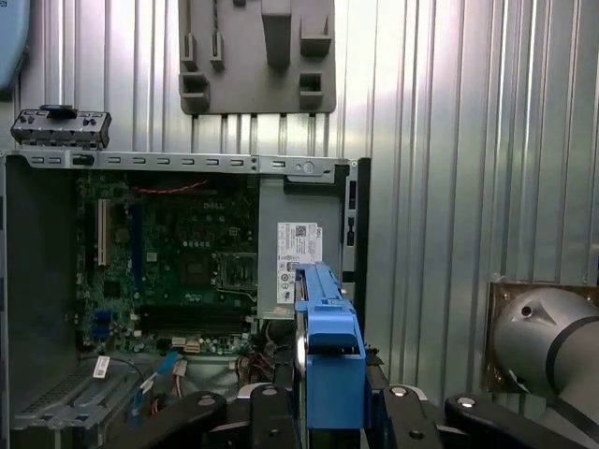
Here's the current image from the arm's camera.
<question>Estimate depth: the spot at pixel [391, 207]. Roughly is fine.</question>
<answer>510 millimetres.</answer>
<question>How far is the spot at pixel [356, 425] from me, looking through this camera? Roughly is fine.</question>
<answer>Its depth is about 126 millimetres.</answer>
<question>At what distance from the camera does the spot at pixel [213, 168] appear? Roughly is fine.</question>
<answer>Somewhere near 331 millimetres.</answer>
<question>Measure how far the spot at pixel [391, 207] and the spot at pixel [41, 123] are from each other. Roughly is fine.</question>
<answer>418 millimetres or so.</answer>
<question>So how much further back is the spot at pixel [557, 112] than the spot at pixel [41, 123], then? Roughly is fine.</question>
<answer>145 millimetres behind.</answer>
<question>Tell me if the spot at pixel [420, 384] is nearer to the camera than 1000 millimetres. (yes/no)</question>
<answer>yes</answer>
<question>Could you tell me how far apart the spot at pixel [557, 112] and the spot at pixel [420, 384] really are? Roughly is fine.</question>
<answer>I'd say 427 millimetres.</answer>
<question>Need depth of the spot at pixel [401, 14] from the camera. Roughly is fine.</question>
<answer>About 499 millimetres.</answer>
